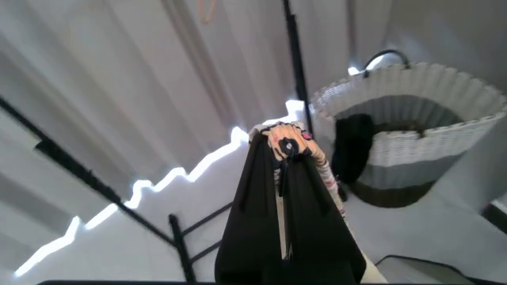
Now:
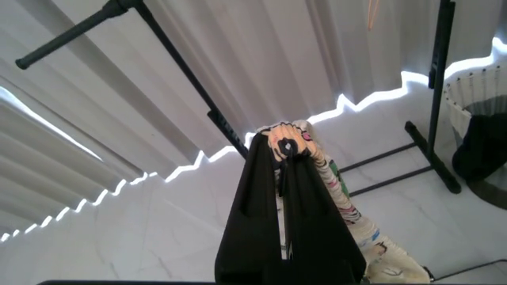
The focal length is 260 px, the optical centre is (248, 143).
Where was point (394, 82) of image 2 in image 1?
[281, 110]
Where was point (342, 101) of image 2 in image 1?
[237, 134]
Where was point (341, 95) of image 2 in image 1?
[236, 127]
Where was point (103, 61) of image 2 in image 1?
out of view
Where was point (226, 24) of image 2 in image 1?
[81, 51]
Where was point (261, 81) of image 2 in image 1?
[139, 116]
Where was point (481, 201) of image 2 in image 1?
[366, 206]
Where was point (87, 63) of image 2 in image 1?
out of view
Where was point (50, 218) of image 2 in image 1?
out of view
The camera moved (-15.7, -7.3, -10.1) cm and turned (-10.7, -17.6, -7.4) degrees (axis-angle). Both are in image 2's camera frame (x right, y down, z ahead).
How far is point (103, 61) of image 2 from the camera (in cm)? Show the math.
Match in image 1: out of view, so can't triangulate
Depth ≈ 115.1 cm
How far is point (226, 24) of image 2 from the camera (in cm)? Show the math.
Match in image 1: (81, 51)
Lens distortion: small
Without the rotation = (81, 51) rotated by (10.7, 17.6, 7.4) degrees = (183, -7)
Parallax in x = 183 - 226 = -43 px
Pixels from centre = 183 - 248 = -65 px
Depth = (focal length × move right - pixels from centre × move ahead) / parallax = (260 × (-15.7) - (-65) × (-10.1)) / (-43) = (-4082 - 656.5) / (-43) = -4738.5 / (-43) = 110.2 cm
